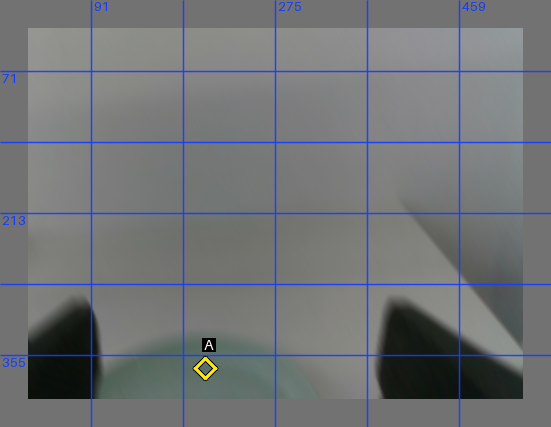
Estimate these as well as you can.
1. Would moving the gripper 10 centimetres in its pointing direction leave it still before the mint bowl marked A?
yes
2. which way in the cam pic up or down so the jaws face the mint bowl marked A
down
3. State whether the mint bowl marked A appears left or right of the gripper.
left
